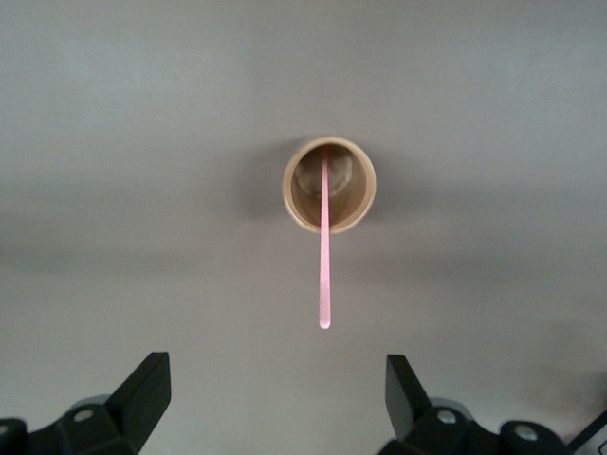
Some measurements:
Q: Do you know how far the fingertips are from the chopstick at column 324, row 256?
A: 14.3 centimetres
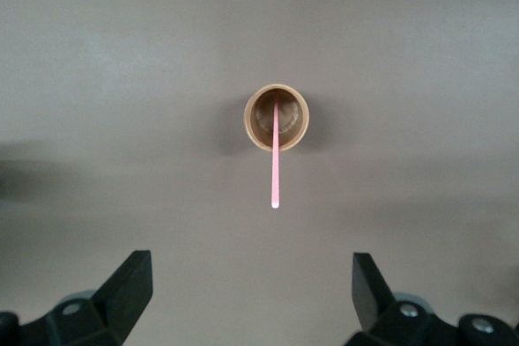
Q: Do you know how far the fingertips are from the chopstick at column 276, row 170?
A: 23.1 centimetres
